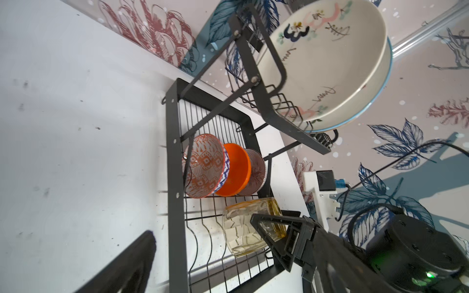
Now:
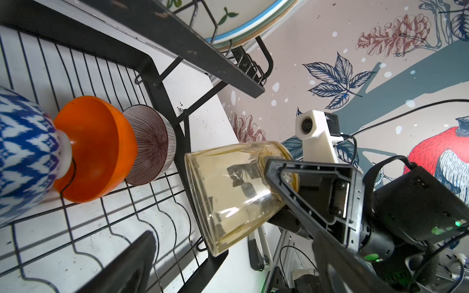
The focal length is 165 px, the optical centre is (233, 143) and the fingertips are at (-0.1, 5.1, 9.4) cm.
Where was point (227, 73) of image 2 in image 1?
[310, 143]
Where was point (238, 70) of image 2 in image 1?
[317, 142]
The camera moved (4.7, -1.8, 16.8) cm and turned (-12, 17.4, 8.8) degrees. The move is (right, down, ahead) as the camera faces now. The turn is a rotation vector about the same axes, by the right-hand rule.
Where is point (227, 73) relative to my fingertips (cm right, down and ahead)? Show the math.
In image 1: (310, 143)
Lens distortion: small, but non-square pixels can throw off triangulation
Estimated depth ~ 15.2 cm
Right of the camera ~ -0.5 cm
Down from the camera ~ -6.0 cm
Offset = (right, down, depth) - fingertips = (-0.5, -6.0, 15.2) - (-0.1, 5.1, 9.4) = (-0.4, -11.1, 5.8) cm
Between the fingers? no
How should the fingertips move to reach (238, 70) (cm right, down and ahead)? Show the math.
In image 1: (317, 142)
Lens distortion: small, but non-square pixels can throw off triangulation
Estimated depth ~ 15.6 cm
Right of the camera ~ 0.5 cm
Down from the camera ~ -6.4 cm
Offset = (right, down, depth) - fingertips = (0.5, -6.4, 15.6) - (-0.1, 5.1, 9.4) = (0.6, -11.5, 6.2) cm
Between the fingers? no
